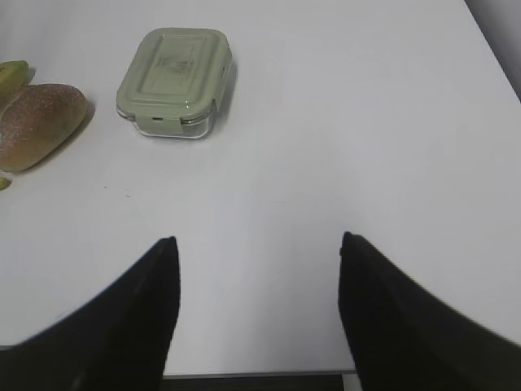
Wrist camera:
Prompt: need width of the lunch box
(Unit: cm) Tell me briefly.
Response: About 10.8 centimetres.

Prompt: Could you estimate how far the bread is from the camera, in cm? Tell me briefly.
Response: Depth: 40.0 centimetres.

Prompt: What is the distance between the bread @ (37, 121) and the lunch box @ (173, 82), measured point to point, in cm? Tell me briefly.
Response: Somewhere around 14.0 centimetres.

